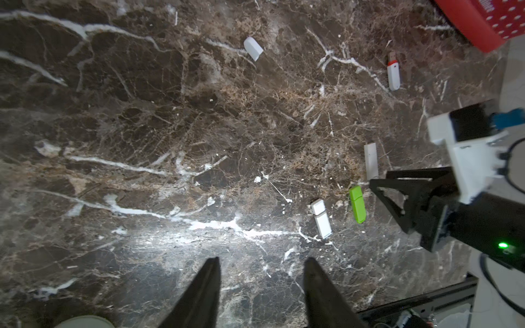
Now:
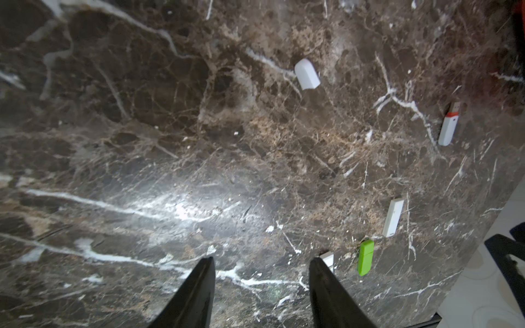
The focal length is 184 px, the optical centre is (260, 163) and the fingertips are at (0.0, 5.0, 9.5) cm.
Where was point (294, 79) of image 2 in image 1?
[246, 54]
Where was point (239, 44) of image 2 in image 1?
[200, 37]
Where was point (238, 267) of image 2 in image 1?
[237, 218]
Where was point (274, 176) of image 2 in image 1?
[249, 132]
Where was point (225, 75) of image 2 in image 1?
[194, 59]
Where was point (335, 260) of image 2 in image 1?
[328, 208]
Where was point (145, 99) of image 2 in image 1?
[142, 82]
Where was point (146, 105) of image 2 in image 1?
[143, 87]
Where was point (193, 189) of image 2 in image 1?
[186, 148]
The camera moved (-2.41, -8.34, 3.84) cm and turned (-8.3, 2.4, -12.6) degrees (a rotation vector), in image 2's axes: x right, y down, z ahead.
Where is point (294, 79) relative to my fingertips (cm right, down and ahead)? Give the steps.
Match in image 1: (246, 54)
Lens distortion: small, but non-square pixels can throw off triangulation
Depth ≈ 15.8 cm
Right of the camera ≈ 3.0 cm
Down from the camera ≈ -6.8 cm
Offset = (right, down, depth) - fingertips = (3.0, -6.8, 15.8) - (0.0, 5.0, 9.5) = (3.0, -11.8, 6.3) cm
If I closed now, would that point be between the fingertips? no
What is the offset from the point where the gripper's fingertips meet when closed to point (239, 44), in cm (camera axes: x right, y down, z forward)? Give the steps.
Match in image 1: (200, 37)
Lens distortion: small, but non-square pixels can throw off triangulation
Depth ≈ 13.5 cm
Right of the camera ≈ -1.5 cm
Down from the camera ≈ -8.3 cm
Offset = (right, down, depth) - fingertips = (-1.5, -8.3, 13.5) - (0.0, 5.0, 9.5) = (-1.5, -13.3, 4.0) cm
If I closed now, would that point be between the fingertips? no
